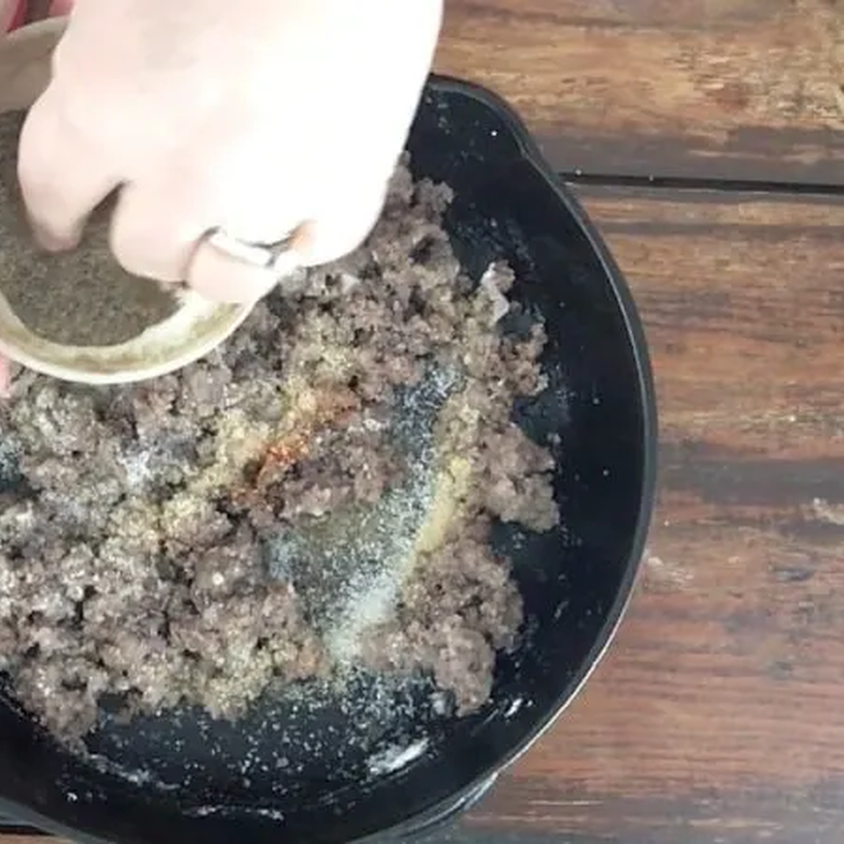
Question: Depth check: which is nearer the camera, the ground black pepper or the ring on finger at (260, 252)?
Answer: the ring on finger

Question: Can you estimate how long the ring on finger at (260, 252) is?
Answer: 0.021 metres

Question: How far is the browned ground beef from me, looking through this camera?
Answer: 0.697 metres

